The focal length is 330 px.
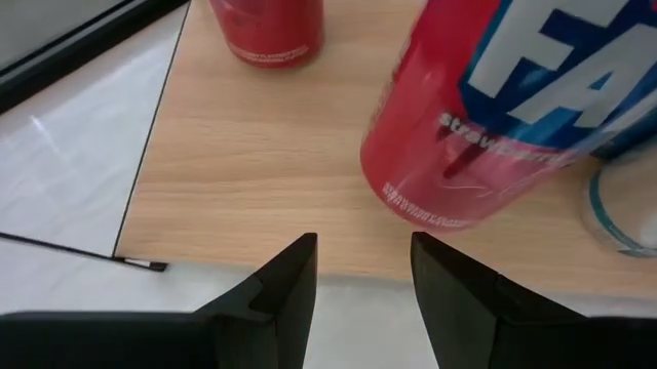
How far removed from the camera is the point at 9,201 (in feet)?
0.75

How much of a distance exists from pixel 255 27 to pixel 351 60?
0.06 meters

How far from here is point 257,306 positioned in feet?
0.20

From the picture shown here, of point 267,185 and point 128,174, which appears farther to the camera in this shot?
point 128,174

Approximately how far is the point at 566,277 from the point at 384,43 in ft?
0.56

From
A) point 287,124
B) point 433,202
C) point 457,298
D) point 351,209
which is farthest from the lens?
point 287,124

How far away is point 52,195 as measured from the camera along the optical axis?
0.759 feet

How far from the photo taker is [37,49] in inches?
10.23

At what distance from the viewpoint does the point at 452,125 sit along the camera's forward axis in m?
0.10

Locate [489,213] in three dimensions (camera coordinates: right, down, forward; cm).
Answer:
(6.0, 1.0, 12.6)

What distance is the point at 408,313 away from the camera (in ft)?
0.65

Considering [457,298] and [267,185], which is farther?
[267,185]

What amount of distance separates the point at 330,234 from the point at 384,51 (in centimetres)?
12.5

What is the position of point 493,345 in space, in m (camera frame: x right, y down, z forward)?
(0.029, 0.029, 0.060)

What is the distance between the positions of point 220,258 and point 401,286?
0.357ft

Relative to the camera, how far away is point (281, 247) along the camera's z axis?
168 millimetres

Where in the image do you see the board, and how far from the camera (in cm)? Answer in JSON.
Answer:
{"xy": [257, 175], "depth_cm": 18.3}

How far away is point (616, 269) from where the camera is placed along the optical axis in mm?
160
